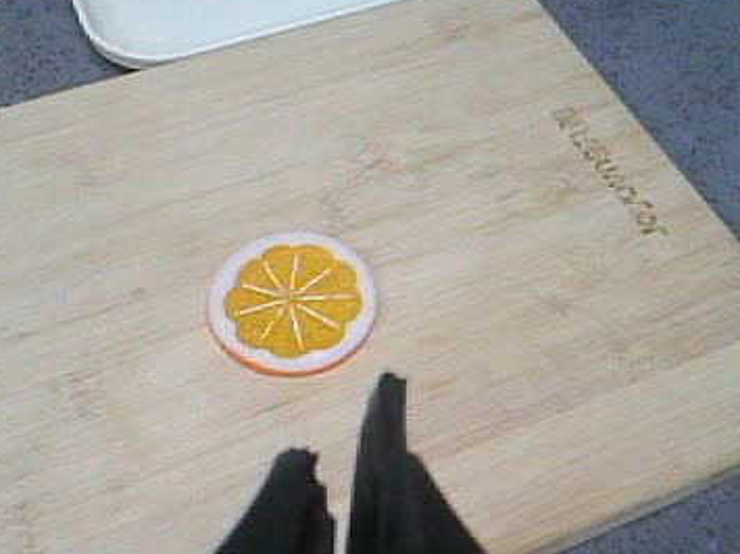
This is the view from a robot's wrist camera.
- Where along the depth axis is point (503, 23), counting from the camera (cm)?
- Its depth is about 43.4 cm.
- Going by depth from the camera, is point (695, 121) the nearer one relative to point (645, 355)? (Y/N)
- N.
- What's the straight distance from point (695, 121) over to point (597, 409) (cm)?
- It comes to 15.7 cm.
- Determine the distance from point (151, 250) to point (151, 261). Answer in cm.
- It's about 0.5 cm.
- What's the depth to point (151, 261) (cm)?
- Point (151, 261) sits about 35.4 cm away.
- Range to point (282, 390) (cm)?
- It's about 32.4 cm away.
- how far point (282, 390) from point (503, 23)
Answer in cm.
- I get 19.9 cm.
